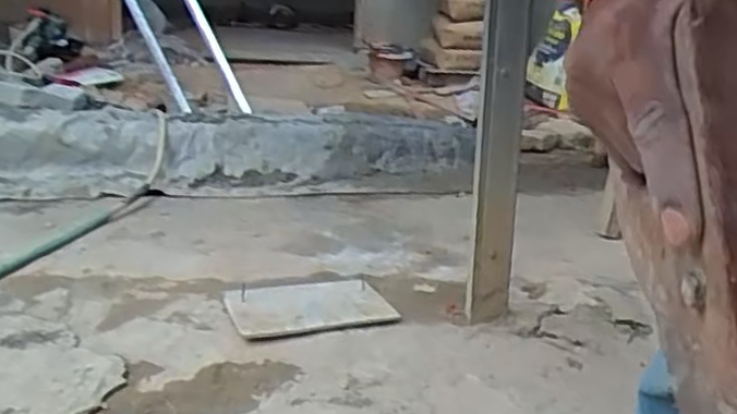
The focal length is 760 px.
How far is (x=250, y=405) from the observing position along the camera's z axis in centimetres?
122.9

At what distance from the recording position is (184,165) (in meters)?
2.691

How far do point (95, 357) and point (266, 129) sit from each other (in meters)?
1.616

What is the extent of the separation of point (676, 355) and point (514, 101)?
1.123 meters

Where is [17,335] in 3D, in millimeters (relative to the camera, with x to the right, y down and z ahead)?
(-657, 240, 1430)

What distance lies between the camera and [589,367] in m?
1.362

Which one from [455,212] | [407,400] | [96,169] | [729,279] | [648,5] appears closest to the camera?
[729,279]

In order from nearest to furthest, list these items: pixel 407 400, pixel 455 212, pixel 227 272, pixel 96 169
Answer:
1. pixel 407 400
2. pixel 227 272
3. pixel 455 212
4. pixel 96 169

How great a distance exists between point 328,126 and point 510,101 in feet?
4.999

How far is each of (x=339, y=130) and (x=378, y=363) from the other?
1.630m

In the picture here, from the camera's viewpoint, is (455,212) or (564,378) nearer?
(564,378)

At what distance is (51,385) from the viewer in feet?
4.031

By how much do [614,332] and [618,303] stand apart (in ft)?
0.560

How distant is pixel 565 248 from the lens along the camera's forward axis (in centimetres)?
242.3

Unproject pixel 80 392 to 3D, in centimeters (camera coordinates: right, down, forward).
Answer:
(-46.3, 29.9, 122.5)

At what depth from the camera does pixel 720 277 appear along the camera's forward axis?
0.836 ft

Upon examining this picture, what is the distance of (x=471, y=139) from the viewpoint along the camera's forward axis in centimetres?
287.5

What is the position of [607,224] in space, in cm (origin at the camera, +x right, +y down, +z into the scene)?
(67.6, 5.1, 215.3)

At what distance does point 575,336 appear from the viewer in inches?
57.80

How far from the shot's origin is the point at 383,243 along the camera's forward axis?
2.029 meters

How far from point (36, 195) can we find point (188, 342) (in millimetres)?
1282

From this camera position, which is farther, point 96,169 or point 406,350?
point 96,169

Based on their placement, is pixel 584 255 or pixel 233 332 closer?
pixel 233 332
